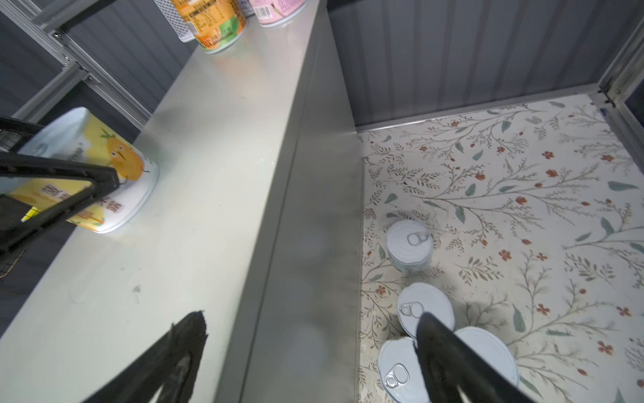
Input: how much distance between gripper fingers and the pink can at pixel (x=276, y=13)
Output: 31.7 cm
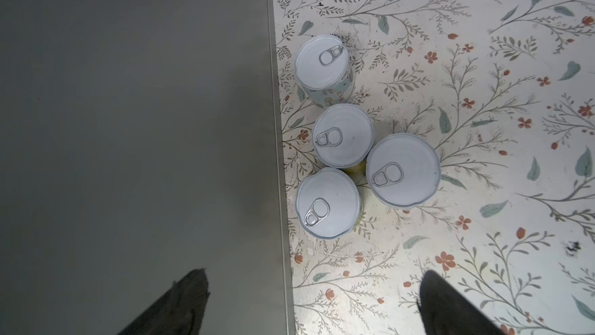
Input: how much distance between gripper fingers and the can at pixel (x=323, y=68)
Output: 25.8 cm
